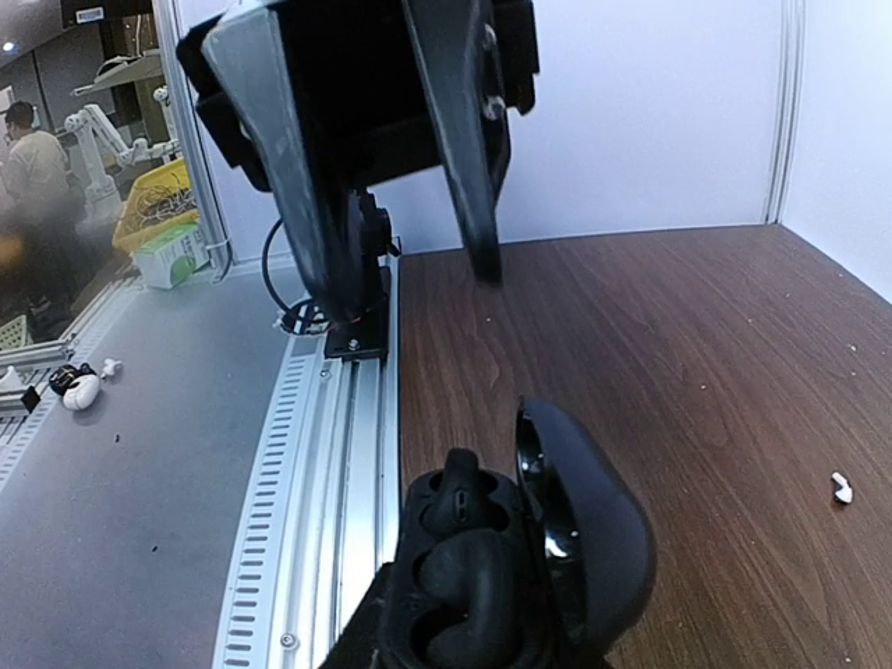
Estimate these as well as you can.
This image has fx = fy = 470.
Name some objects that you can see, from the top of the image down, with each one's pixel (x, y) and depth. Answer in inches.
- yellow plastic basket: [131, 232], 31.4 in
- green and white box: [167, 259], 26.4 in
- small white object: [110, 367], 19.4 in
- white computer mouse: [84, 390], 17.4 in
- small white object: [843, 494], 10.7 in

